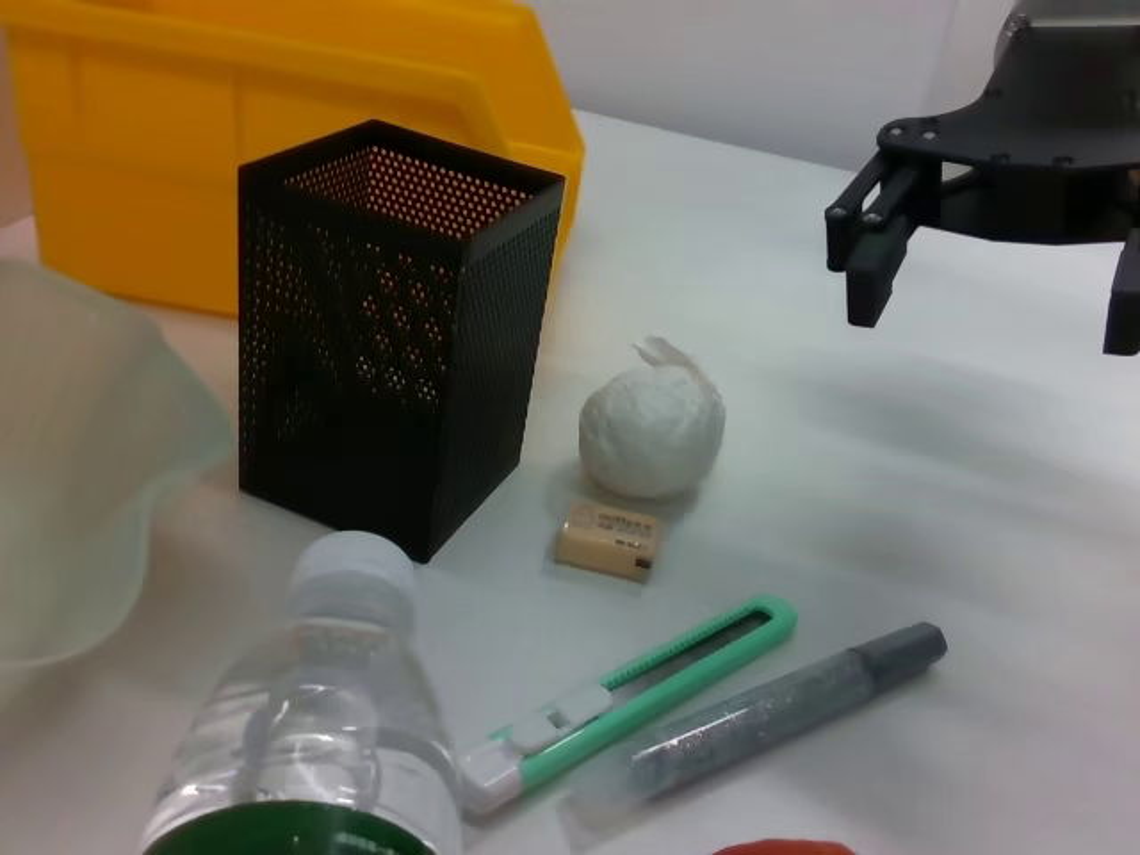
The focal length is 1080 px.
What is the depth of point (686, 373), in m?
0.382
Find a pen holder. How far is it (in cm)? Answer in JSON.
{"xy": [398, 248], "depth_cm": 29.4}
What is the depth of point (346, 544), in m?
0.273
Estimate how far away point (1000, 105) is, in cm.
33.3
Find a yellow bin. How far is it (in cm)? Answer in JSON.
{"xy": [145, 97], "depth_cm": 40.7}
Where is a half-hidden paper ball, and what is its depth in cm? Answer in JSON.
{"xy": [651, 428], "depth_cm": 36.5}
